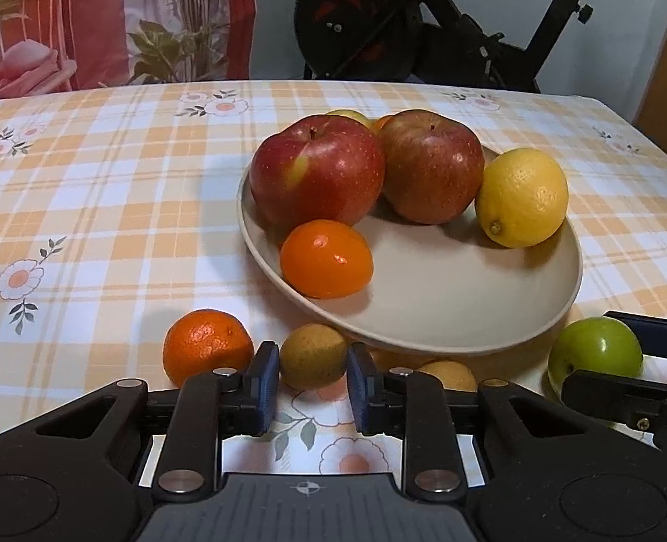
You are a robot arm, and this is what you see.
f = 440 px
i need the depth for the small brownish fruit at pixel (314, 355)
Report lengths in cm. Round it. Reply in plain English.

Seen from the camera, the small brownish fruit at pixel (314, 355) lies at a depth of 15cm.

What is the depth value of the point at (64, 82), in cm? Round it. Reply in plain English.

The distance between the lens and the point at (64, 82) is 54cm.

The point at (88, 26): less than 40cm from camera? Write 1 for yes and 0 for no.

0

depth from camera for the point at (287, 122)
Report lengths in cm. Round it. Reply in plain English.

From the lens, the point at (287, 122) is about 34cm away.

